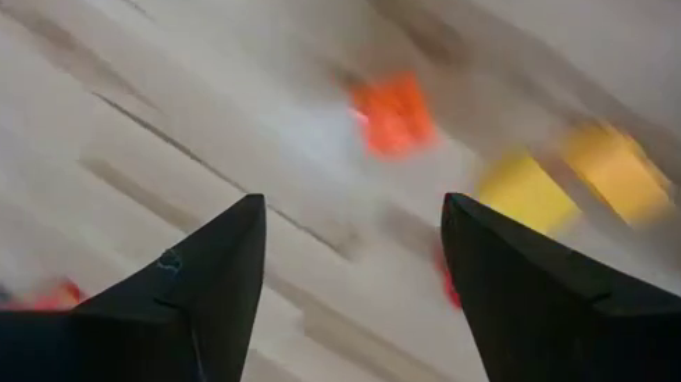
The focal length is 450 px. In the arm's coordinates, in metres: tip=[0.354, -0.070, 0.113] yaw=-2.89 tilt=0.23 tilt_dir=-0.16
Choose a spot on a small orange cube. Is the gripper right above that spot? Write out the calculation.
Small orange cube: at (392, 114)
Going straight down, the gripper lands at: (393, 121)
Gap right in the image ≈ -0.001 m
Gap up in the image ≈ 0.003 m
Image right, in the arm's axes = (cos(yaw), sin(yaw)) = (cos(-2.89), sin(-2.89)) = (-0.969, -0.249)
Image up, in the arm's axes = (-sin(yaw), cos(yaw)) = (0.249, -0.969)
Move = gap right × image right + gap up × image up = -0.001 × (-0.969, -0.249) + 0.003 × (0.249, -0.969) = (0.002, -0.003) m
New position = tip + move = (0.354, -0.070) + (0.002, -0.003) = (0.356, -0.073) m
Distance to move = √(0.002² + (-0.003)²) = 0.004 m
Lined up (within 0.02 m)? 0.004 < 0.02, so yes
